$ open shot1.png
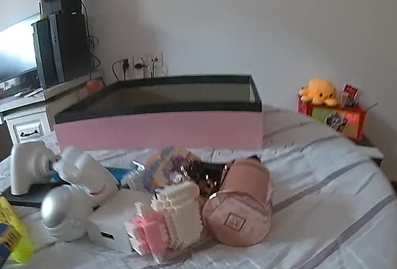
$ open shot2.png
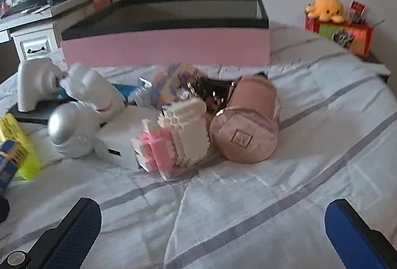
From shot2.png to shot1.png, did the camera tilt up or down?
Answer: up
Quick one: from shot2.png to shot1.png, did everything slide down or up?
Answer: down
